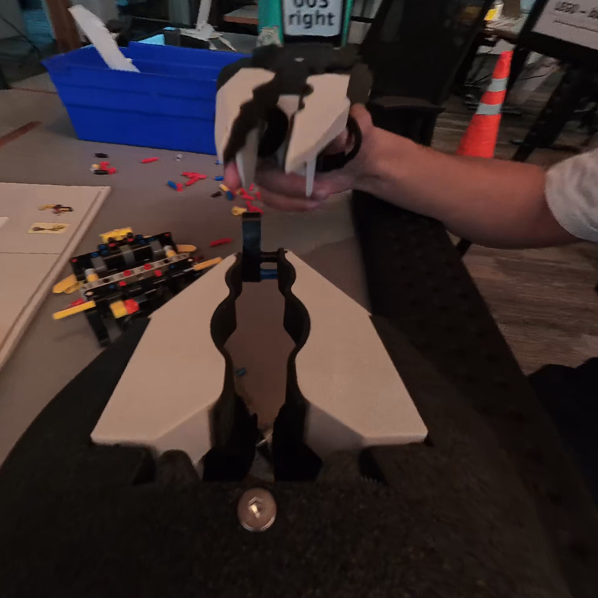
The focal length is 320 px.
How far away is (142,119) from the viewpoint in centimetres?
43.3

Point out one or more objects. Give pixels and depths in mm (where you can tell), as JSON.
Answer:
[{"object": "table", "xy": [137, 207], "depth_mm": 353}, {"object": "half-built model", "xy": [129, 274]}]

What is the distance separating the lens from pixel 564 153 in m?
2.961

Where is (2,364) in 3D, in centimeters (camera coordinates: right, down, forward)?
(-20.0, 4.4, 20.1)

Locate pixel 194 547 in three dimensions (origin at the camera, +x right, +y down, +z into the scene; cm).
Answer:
(-1.5, 3.5, 4.6)

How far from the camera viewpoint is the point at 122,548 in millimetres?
45

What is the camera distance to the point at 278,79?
206mm

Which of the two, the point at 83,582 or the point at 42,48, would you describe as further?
the point at 42,48

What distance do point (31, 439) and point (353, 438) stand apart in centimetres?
6.3

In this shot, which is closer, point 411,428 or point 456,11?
point 411,428

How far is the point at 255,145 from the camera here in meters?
0.201

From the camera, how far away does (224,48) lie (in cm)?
112.8

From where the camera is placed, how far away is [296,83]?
20.8cm

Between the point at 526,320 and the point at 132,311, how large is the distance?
60.28 inches

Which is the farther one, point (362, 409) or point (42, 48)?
point (42, 48)

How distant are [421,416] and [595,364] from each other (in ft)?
1.509

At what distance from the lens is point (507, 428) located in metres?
0.212

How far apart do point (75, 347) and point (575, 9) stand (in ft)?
2.800
